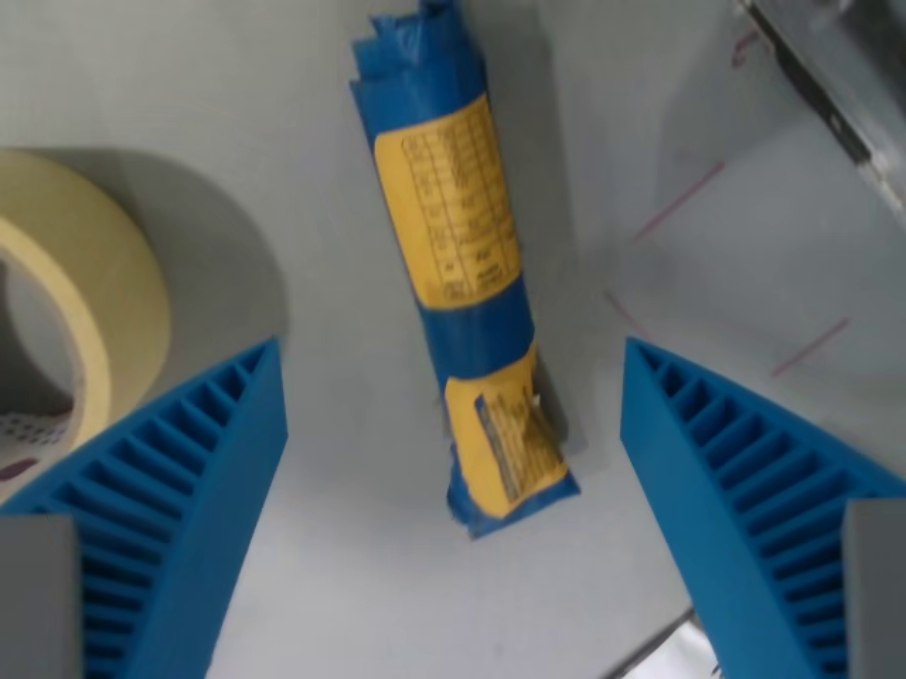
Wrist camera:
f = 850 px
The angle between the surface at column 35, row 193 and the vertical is 0°.
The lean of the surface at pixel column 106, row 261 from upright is 1°.
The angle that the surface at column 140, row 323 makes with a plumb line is 1°.
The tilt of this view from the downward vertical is 22°.
